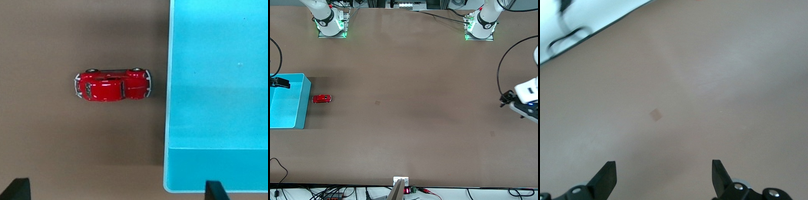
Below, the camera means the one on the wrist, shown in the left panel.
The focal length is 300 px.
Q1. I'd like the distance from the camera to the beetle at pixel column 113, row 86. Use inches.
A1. 16.9 inches

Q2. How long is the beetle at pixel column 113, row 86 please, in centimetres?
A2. 11.5 centimetres

